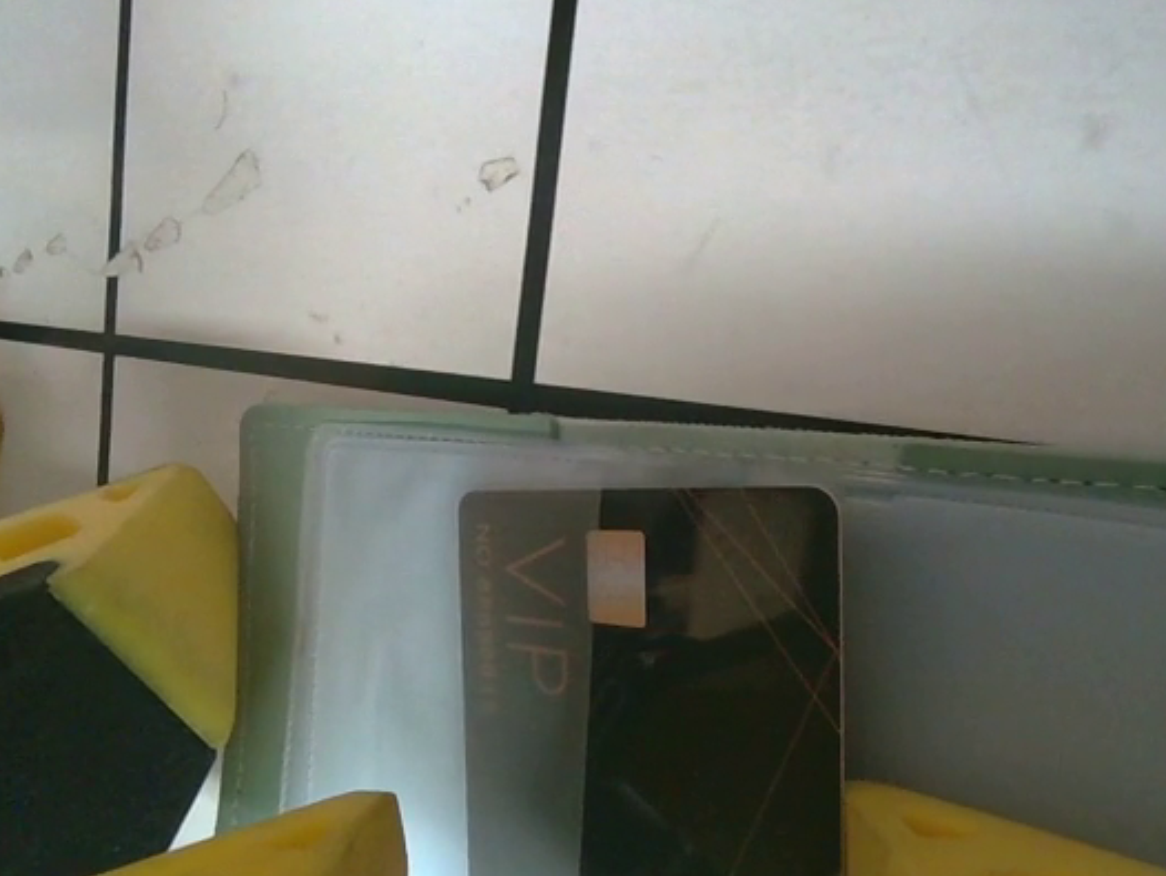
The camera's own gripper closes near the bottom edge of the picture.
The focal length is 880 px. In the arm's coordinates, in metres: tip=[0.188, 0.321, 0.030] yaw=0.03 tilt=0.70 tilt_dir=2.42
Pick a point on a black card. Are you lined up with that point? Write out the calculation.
Black card: at (706, 750)
Going straight down, the gripper lands at: (654, 808)
Error right in the image ≈ 0.007 m
Error up in the image ≈ 0.008 m
Image right, in the arm's axes = (cos(yaw), sin(yaw)) = (cos(0.03), sin(0.03)) = (1.000, 0.030)
Image up, in the arm's axes = (-sin(yaw), cos(yaw)) = (-0.030, 1.000)
Move = error right × image right + error up × image up = 0.007 × (1.000, 0.030) + 0.008 × (-0.030, 1.000) = (0.007, 0.008) m
Target = tip + move = (0.188, 0.321) + (0.007, 0.008) = (0.195, 0.329) m
Length of the move = √(0.007² + 0.008²) = 0.011 m
Lined up (within 0.02 m)? 0.011 < 0.02, so yes
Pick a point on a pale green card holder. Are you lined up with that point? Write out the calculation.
Pale green card holder: at (1127, 637)
Going straight down, the gripper lands at: (654, 808)
Error right in the image ≈ 0.048 m
Error up in the image ≈ 0.022 m
Image right, in the arm's axes = (cos(yaw), sin(yaw)) = (cos(0.03), sin(0.03)) = (1.000, 0.030)
Image up, in the arm's axes = (-sin(yaw), cos(yaw)) = (-0.030, 1.000)
Move = error right × image right + error up × image up = 0.048 × (1.000, 0.030) + 0.022 × (-0.030, 1.000) = (0.047, 0.023) m
Target = tip + move = (0.188, 0.321) + (0.047, 0.023) = (0.235, 0.344) m
Length of the move = √(0.047² + 0.023²) = 0.052 m
Lined up (within 0.02 m)? 0.052 ≥ 0.02, so no
